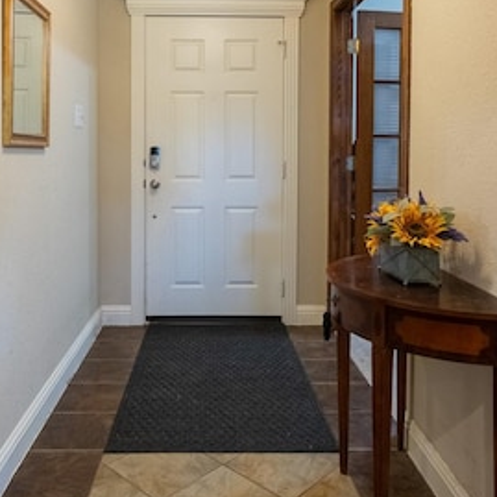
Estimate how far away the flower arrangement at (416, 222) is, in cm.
148.7
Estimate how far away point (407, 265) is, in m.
1.49
